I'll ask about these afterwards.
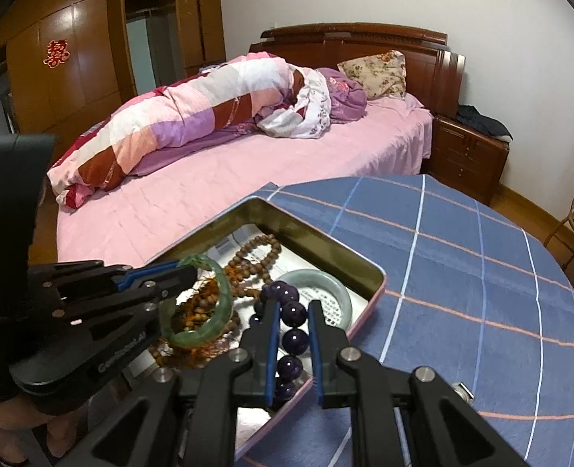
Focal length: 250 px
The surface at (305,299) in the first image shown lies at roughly 20.3 cm from the camera.
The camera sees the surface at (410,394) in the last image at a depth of 5.4 cm.
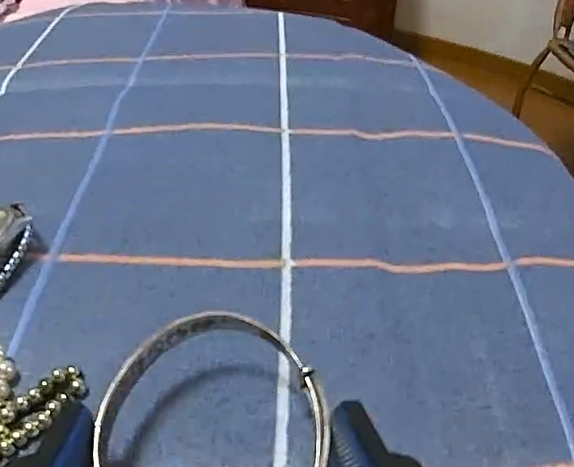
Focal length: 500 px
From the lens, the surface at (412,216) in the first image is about 27.1 cm away.
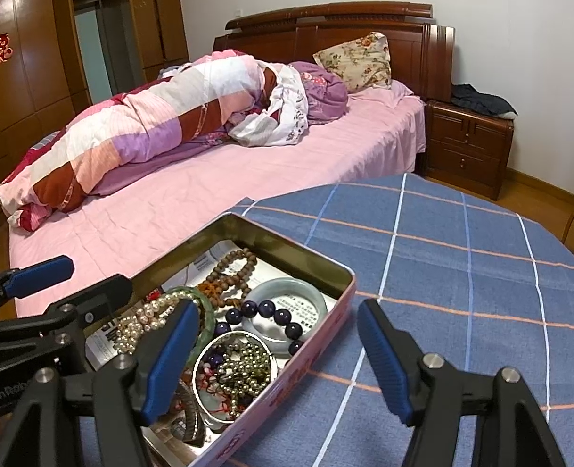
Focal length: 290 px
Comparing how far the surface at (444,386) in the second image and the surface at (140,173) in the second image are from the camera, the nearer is the surface at (444,386) in the second image.
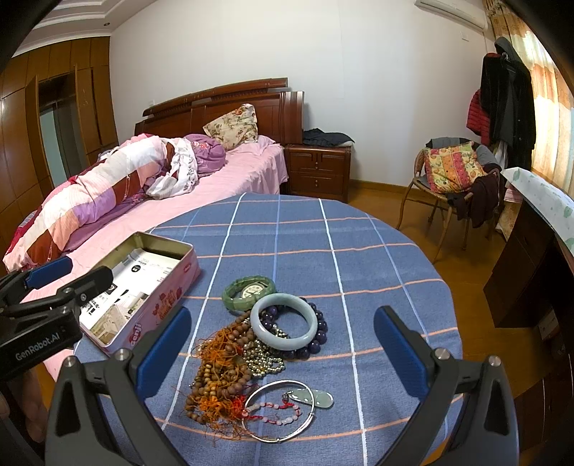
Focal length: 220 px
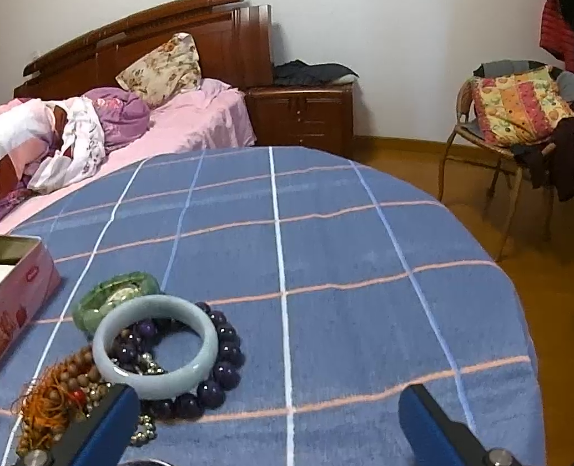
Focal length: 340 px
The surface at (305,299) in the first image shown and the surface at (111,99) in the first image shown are 277.7 cm apart.
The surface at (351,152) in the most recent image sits 168.9 cm from the camera.
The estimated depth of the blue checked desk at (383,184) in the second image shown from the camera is 22.0 cm.
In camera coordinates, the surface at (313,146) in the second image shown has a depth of 23.9 cm.
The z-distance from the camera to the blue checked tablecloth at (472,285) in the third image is 24.3 cm.
